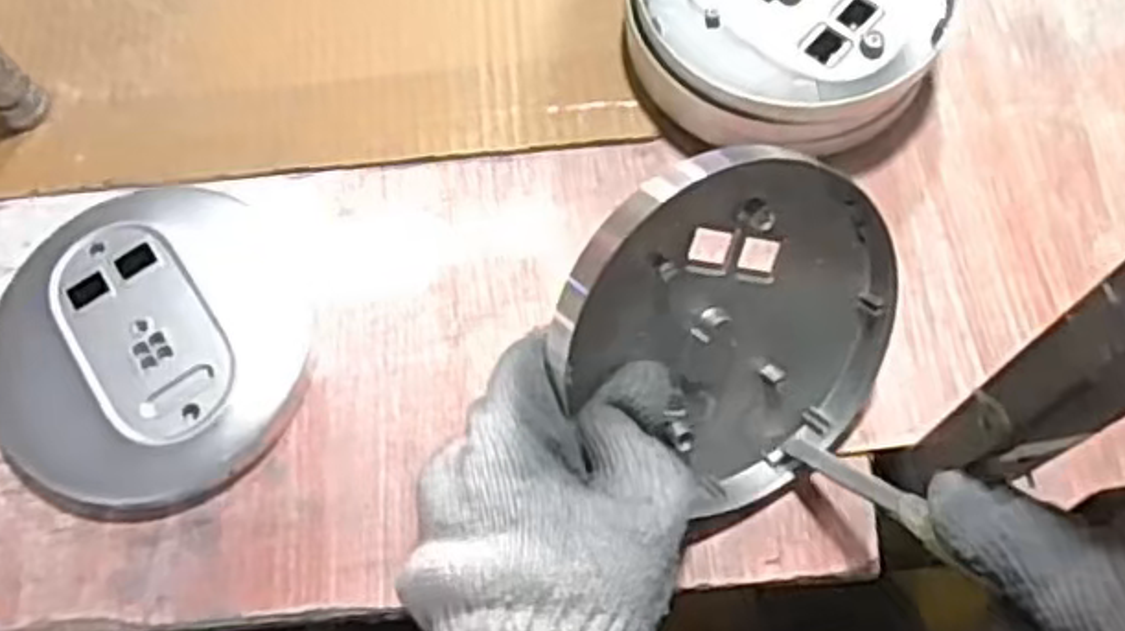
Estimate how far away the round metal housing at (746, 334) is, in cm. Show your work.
Edge pixels: (799, 154), (571, 408)
Actual span ≈ 12.5 cm
Span in the image = √((799 − 571)² + (408 − 154)²) = 341 px
Focal length ≈ 1060 px
Depth = focal length × actual span ÷ span in the image = 1060 × 12.5 ÷ 341 = 38.9 cm
